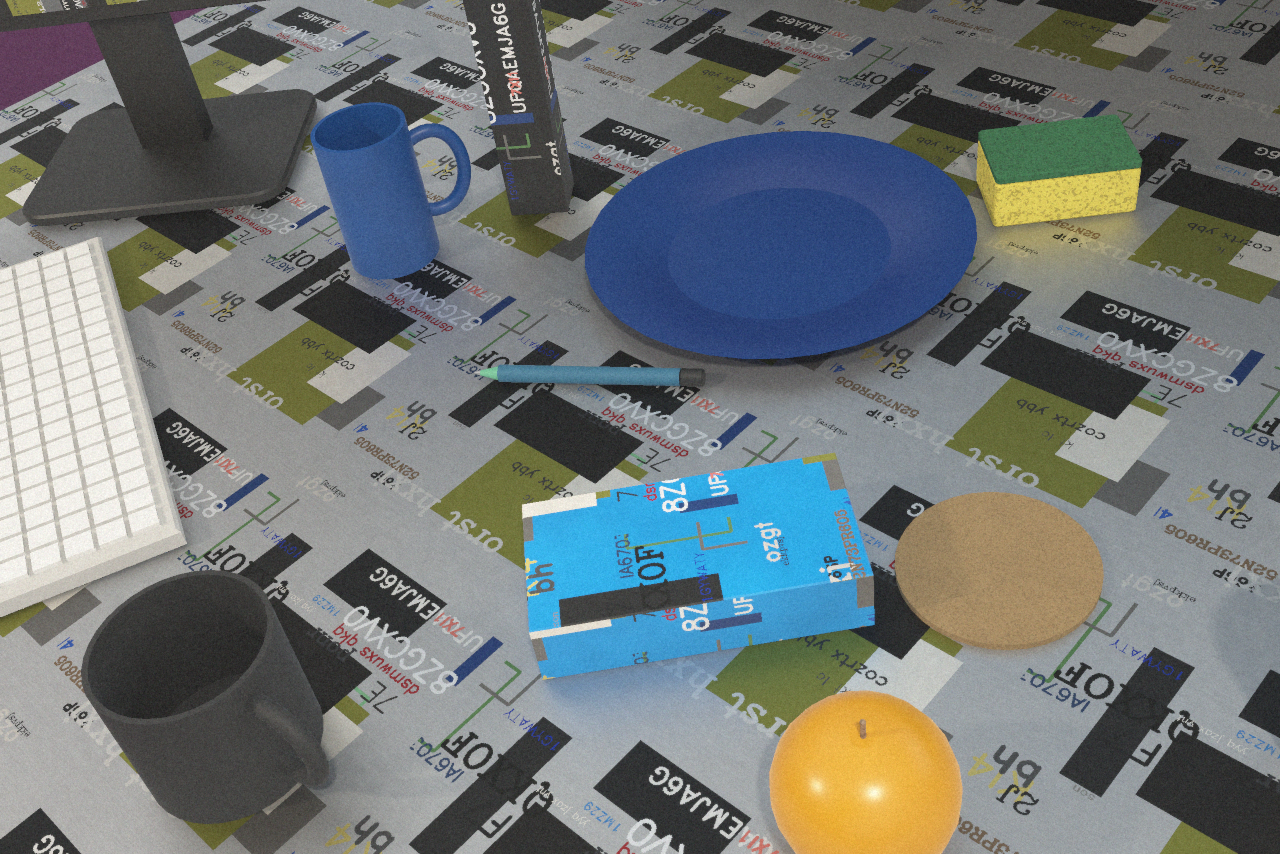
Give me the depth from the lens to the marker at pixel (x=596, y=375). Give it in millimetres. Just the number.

844

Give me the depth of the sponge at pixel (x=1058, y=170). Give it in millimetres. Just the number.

889

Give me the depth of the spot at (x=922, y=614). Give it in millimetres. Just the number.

682

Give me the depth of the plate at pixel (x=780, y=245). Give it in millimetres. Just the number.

929

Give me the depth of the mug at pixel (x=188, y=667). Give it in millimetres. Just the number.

694

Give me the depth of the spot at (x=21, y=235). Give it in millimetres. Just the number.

1077

